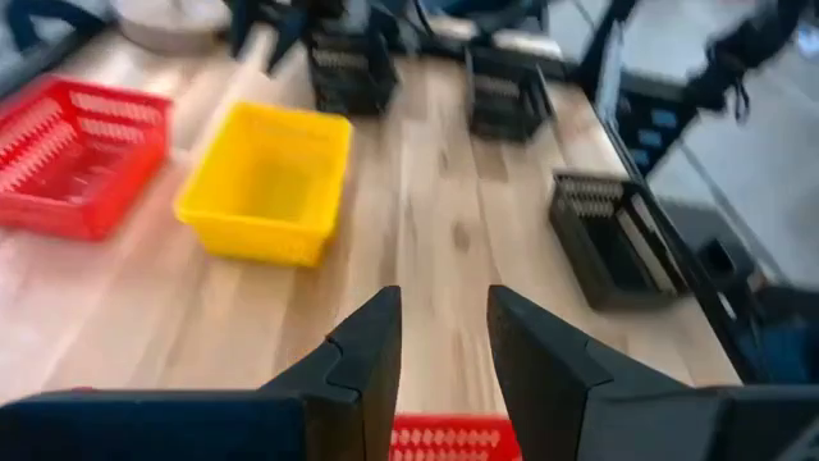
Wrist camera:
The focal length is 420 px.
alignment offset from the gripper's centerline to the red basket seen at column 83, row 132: 33 cm left / 1 cm up.
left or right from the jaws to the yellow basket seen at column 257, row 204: Left.
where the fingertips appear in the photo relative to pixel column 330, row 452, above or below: Above.
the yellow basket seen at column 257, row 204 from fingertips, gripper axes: 16 cm left / 5 cm down / 28 cm forward.
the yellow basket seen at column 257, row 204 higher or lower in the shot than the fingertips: Higher.
